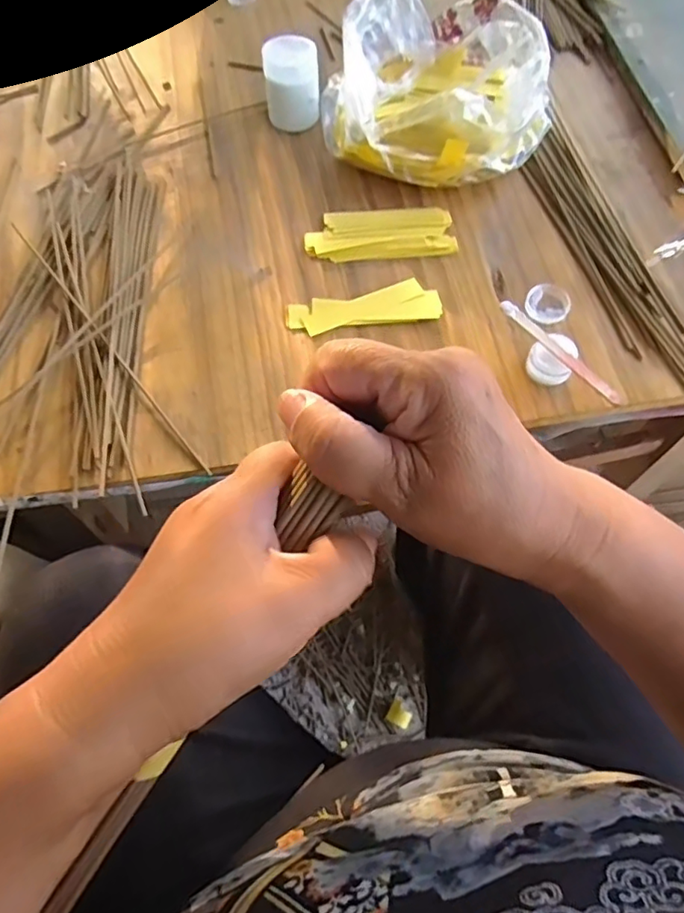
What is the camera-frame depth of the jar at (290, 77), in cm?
58.9
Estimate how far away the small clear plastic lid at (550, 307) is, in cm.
50.3
